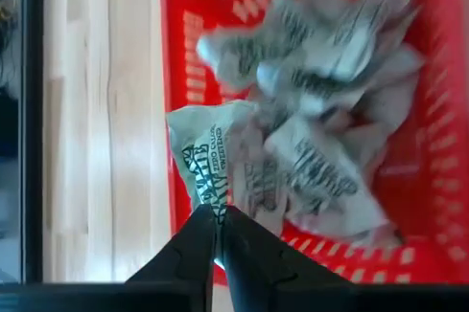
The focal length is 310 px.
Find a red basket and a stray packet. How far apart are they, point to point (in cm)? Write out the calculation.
Red basket: pixel (424, 180), depth ≈ 13.2 cm
Stray packet: pixel (337, 210), depth ≈ 13.7 cm
Gap in the image plane ≈ 3.8 cm
Depth gap = 13.7 - 13.2 = 0.5 cm
Straight-line distance = √(gap in the image plane² + depth gap²) = √(3.8² + 0.5²) = 3.8 cm
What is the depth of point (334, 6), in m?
0.14
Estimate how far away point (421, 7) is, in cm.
12.3
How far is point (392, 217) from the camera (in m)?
0.14
